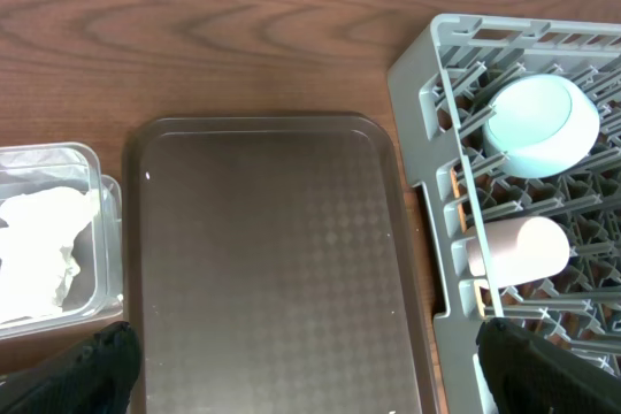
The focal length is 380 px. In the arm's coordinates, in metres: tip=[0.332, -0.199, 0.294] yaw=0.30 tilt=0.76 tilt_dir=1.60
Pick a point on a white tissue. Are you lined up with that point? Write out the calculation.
White tissue: at (46, 216)
Where the gripper would land if it went straight down: (231, 316)
Gap right in the picture ~ -0.169 m
Gap up in the picture ~ 0.084 m
Picture right, in the arm's axes = (cos(yaw), sin(yaw)) = (cos(0.30), sin(0.30)) = (0.955, 0.296)
Picture up, in the arm's axes = (-sin(yaw), cos(yaw)) = (-0.296, 0.955)
Move = gap right * picture right + gap up * picture up = -0.169 * (0.955, 0.296) + 0.084 * (-0.296, 0.955) = (-0.186, 0.030) m
Goal = tip + move = (0.332, -0.199) + (-0.186, 0.030) = (0.146, -0.169) m
Distance to move = sqrt((-0.186)**2 + 0.030**2) = 0.188 m
Lined up (within 0.02 m)? 0.188 >= 0.02, so no
